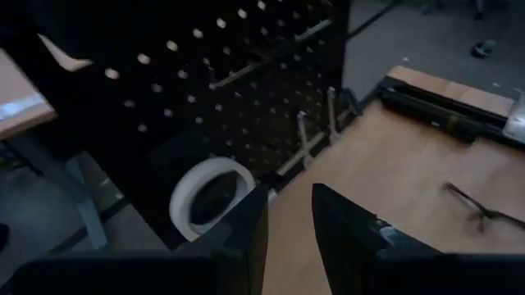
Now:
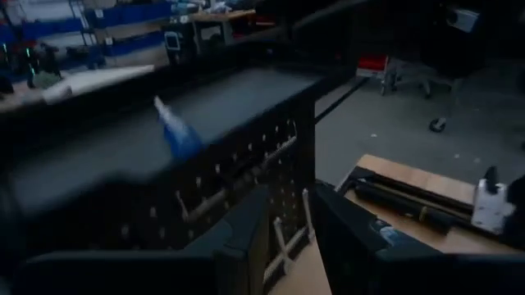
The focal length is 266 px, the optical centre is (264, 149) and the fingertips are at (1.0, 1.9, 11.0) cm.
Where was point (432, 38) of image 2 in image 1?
out of view
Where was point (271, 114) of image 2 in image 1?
out of view
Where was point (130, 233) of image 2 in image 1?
[161, 92]
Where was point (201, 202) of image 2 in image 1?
[228, 76]
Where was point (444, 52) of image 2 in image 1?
out of view
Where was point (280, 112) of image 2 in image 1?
out of view
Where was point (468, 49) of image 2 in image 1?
out of view
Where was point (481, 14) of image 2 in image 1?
out of view
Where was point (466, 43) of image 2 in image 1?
out of view
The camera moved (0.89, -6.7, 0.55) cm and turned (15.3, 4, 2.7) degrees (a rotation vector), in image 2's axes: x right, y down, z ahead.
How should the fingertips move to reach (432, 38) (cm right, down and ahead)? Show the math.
Match in image 1: out of view, so can't triangulate
Depth ≈ 17.0 cm
Right of the camera ≈ 10.9 cm
Down from the camera ≈ -7.2 cm
Offset = (right, down, depth) - fingertips = (10.9, -7.2, 17.0) - (1.0, 1.9, 11.0) = (9.9, -9.1, 6.0) cm
Is that point where the fingertips would close? no
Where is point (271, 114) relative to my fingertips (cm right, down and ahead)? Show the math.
Match in image 1: out of view, so can't triangulate
Depth ≈ 25.8 cm
Right of the camera = (x - centre x) × depth / focal length = (271 - 264) × 25.8 / 266 = 0.7 cm
Down from the camera = (y - centre y) × depth / focal length = (114 - 149) × 25.8 / 266 = -3.4 cm
Offset = (right, down, depth) - fingertips = (0.7, -3.4, 25.8) - (1.0, 1.9, 11.0) = (-0.3, -5.3, 14.8) cm
Is that point where the fingertips would close? no
